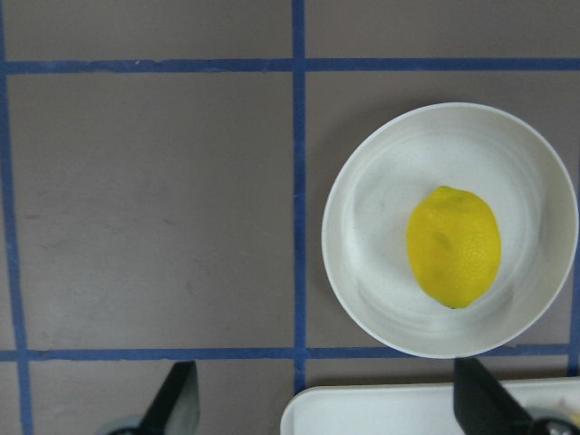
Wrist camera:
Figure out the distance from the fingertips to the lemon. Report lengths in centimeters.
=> 17
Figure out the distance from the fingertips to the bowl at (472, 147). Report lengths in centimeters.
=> 25
